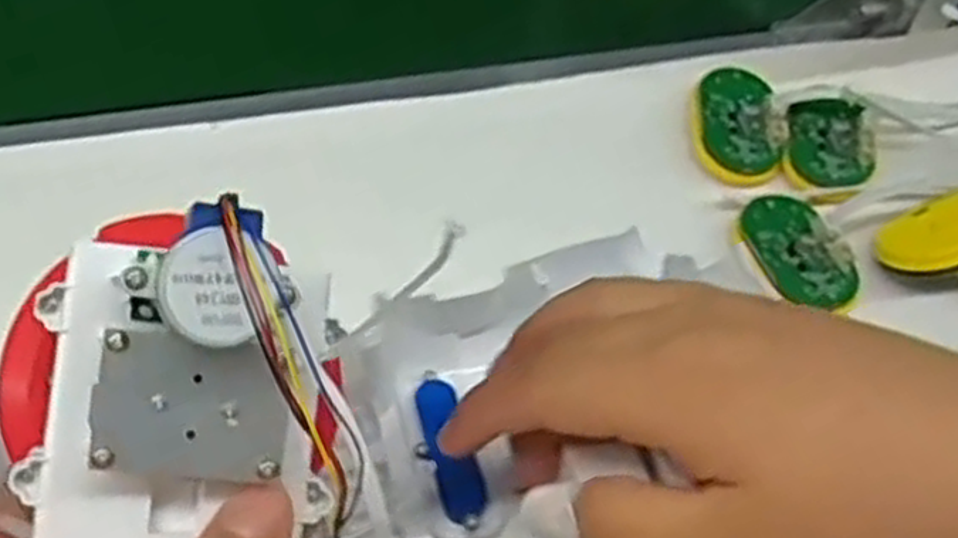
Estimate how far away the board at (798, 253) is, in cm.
38.5
